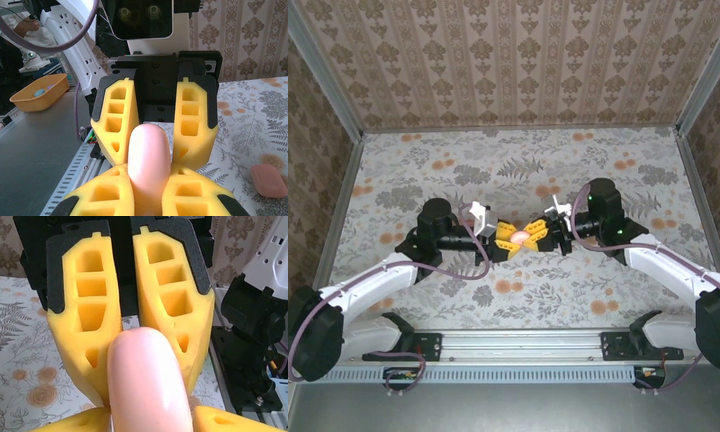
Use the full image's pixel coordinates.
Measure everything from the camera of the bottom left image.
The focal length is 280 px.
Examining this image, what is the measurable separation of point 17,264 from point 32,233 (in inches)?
25.81

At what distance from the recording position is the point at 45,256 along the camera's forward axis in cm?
13.8

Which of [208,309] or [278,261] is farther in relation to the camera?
[278,261]

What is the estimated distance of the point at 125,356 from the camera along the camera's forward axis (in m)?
0.08

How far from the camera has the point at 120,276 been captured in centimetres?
15.1

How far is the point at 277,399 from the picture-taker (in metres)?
0.41

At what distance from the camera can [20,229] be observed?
4.97 inches

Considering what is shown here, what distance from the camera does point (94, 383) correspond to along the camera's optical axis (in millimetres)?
88

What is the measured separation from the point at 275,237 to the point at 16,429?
403mm

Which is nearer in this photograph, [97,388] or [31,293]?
[97,388]

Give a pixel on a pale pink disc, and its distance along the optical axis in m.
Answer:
[149, 406], 0.069 m

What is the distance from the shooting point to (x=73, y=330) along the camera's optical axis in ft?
0.31

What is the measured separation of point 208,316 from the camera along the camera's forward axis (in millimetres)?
98

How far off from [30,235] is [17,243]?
0.63 meters

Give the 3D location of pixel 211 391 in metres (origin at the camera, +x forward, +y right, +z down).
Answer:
(0.422, 0.101, 0.101)

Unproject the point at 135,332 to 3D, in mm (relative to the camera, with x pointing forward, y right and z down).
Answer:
(81, -2, 2)

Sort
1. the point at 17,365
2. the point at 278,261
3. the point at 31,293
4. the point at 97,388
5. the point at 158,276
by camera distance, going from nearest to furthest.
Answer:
the point at 97,388, the point at 158,276, the point at 278,261, the point at 17,365, the point at 31,293

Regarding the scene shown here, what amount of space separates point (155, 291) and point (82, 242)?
3.7 centimetres
